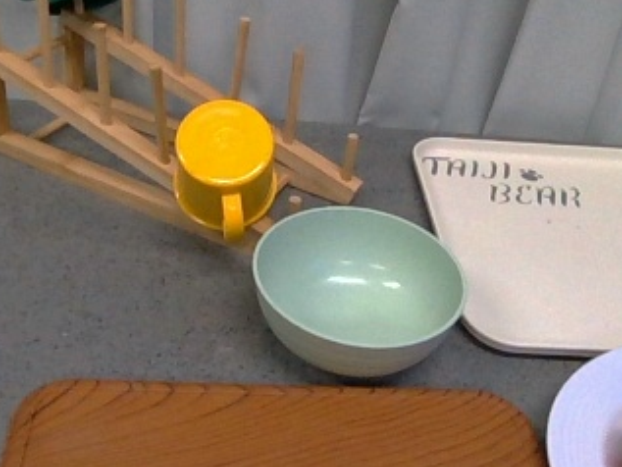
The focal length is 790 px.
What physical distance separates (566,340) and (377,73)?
0.317m

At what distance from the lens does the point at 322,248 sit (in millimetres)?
557

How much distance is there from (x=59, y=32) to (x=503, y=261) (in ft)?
1.411

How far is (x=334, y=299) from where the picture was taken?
0.554 metres

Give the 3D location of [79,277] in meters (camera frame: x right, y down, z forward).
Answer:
(-0.167, 0.032, 0.554)

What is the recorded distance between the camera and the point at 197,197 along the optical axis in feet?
1.757

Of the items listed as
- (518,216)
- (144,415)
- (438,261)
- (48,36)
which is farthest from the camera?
(518,216)

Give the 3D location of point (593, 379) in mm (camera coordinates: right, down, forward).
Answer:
(168, 87, 489)

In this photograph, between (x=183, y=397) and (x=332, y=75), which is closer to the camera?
(x=183, y=397)

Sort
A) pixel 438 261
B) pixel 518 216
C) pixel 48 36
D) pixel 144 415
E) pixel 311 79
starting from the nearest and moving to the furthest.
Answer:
pixel 144 415, pixel 438 261, pixel 48 36, pixel 518 216, pixel 311 79

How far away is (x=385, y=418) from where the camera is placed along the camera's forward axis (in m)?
0.469

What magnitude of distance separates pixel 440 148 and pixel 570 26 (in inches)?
6.21

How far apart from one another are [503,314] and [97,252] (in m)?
0.299

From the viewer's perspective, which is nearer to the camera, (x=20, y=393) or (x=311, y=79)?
(x=20, y=393)

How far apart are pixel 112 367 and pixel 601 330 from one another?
338 mm

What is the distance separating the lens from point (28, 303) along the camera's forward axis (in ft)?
1.726

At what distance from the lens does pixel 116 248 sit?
1.928ft

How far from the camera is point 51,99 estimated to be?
62.5 cm

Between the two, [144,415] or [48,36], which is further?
[48,36]

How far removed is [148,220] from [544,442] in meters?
0.331

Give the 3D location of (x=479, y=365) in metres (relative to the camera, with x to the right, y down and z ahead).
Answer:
(0.110, 0.087, 0.532)

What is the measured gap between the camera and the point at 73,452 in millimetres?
421

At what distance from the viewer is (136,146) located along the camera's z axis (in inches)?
23.98
